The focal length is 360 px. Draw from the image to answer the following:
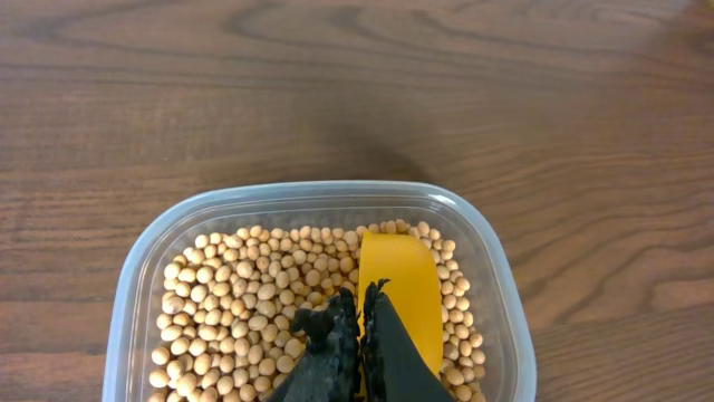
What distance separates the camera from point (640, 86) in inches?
13.92

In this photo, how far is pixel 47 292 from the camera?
7.51 inches

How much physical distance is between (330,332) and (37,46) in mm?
311

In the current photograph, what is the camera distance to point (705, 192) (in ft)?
1.01

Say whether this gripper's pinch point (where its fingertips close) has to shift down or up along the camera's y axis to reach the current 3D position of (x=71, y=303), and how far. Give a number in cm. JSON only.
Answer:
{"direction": "down", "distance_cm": 2.1}

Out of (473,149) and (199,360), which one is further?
(473,149)

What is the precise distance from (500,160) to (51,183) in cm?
30.4

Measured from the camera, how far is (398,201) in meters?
0.18

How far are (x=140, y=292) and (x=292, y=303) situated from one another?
0.197ft

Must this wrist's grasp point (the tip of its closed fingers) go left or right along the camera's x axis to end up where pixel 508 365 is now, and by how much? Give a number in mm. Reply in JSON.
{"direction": "right", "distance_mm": 65}

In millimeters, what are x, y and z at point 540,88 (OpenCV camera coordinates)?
(169, -100, 325)

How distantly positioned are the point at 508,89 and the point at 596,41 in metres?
0.14

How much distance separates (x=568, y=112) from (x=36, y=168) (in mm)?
401

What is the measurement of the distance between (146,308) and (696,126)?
469mm

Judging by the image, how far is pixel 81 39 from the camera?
0.26 metres

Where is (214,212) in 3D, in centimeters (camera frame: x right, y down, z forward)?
(-6.0, 0.6, 15.5)

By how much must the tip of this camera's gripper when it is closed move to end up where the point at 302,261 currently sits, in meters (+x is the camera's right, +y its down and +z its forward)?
(-0.023, -0.005, 0.074)

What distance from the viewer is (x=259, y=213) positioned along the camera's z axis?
0.16 meters

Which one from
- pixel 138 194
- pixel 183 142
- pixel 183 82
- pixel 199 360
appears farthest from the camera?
pixel 183 82

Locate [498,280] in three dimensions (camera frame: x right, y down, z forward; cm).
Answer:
(6.5, 3.7, 16.1)

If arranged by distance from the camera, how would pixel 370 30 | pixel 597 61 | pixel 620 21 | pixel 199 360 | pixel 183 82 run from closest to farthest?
pixel 199 360 → pixel 183 82 → pixel 370 30 → pixel 597 61 → pixel 620 21

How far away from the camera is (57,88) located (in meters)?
0.24

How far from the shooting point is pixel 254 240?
0.550 ft

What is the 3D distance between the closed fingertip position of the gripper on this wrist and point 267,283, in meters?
0.07

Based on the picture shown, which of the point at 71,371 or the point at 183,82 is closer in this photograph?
the point at 71,371

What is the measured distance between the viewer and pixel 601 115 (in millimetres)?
325

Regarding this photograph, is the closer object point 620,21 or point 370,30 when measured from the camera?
point 370,30
